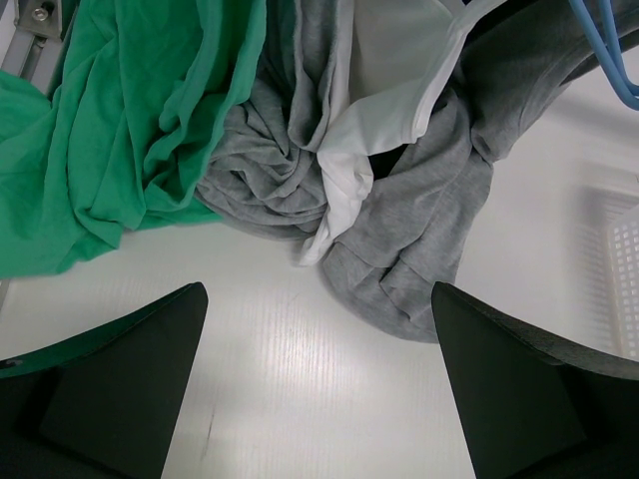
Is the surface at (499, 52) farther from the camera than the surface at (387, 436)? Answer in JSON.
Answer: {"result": false}
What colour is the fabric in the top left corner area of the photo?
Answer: Green
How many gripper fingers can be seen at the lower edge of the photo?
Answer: Two
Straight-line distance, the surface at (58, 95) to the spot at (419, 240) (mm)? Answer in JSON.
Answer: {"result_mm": 339}
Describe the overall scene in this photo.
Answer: Several crumpled pieces of fabric in green, grey and white lie along the top of a pale, smooth surface. Two dark gripper fingers reach in from the lower corners. Part of a white perforated basket or container shows at the right edge, with a blue looped object above it.
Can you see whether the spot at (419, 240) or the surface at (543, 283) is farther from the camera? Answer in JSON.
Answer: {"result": "surface at (543, 283)"}
